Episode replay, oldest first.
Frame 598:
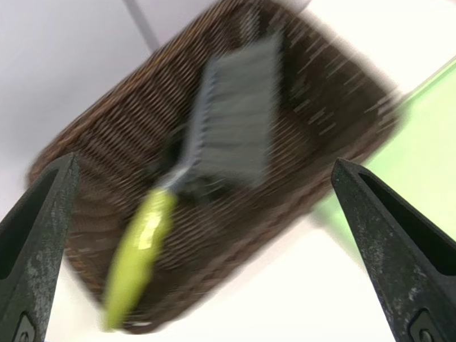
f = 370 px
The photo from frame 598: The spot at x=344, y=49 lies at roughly 32.8 centimetres from the camera.
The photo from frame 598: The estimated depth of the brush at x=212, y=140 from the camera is 32.8 centimetres.
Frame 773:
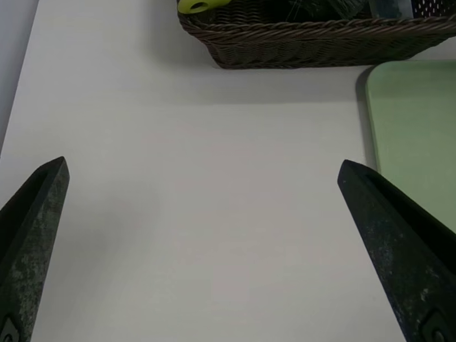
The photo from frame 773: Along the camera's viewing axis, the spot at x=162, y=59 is 46.0 centimetres out.
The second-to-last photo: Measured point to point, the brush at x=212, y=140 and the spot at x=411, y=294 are 25.1 centimetres apart.
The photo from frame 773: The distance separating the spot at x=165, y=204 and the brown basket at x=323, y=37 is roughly 22.4 centimetres.
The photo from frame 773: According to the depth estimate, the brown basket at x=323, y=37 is 35.6 centimetres from the camera.
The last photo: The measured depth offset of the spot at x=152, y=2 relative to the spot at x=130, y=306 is 15.6 centimetres.
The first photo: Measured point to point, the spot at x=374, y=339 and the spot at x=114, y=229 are 27.4 centimetres apart.
